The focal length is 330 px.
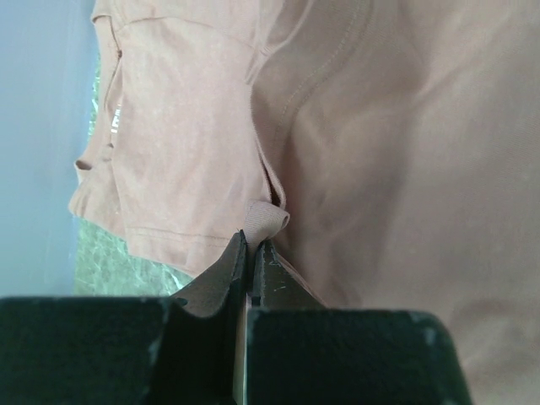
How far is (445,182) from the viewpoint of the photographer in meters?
0.158

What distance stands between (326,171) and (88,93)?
263 millimetres

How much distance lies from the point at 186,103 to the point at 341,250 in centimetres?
16.5

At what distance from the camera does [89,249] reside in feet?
1.119

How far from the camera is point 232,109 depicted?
232mm

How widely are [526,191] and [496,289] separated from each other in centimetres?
4.7

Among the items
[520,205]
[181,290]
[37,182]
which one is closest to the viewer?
[181,290]

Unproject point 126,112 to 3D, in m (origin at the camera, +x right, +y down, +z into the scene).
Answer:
(-0.126, -0.081, 0.290)

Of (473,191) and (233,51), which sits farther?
(233,51)

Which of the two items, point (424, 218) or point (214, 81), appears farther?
point (214, 81)

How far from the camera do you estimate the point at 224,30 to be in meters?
0.222

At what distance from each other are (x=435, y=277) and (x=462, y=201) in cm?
3.9

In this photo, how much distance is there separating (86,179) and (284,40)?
24.2 centimetres

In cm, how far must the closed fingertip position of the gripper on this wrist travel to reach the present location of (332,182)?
5.6

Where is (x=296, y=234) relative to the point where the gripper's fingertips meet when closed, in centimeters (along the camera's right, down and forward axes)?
(2.1, -0.1, 3.0)

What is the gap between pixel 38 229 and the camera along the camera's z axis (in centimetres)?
32.1

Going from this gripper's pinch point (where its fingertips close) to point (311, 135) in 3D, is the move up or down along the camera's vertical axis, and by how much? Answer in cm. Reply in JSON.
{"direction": "up", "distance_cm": 5.4}

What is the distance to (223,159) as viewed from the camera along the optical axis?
0.241 meters

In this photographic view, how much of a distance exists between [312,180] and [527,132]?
0.098m

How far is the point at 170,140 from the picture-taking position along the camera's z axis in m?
0.267

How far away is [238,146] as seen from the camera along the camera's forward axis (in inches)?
9.17

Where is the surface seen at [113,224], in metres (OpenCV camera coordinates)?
(-0.144, 0.018, 0.305)

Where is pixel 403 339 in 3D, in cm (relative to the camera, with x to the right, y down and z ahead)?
(1.3, 1.3, 3.1)

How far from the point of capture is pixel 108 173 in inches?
11.72

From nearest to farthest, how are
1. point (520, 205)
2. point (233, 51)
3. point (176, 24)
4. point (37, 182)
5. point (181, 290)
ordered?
point (181, 290) → point (520, 205) → point (233, 51) → point (176, 24) → point (37, 182)

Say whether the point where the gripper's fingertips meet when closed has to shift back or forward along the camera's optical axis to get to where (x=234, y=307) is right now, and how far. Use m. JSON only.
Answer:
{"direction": "back", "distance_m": 0.077}

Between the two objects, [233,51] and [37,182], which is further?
[37,182]
